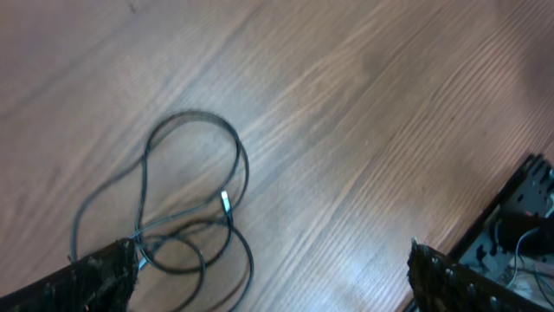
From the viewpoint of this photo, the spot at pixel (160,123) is 0.378 m away.
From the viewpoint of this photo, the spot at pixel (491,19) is 0.493 m away.
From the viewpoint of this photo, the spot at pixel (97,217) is 0.358 m away.
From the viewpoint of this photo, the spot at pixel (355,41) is 0.440 m away.
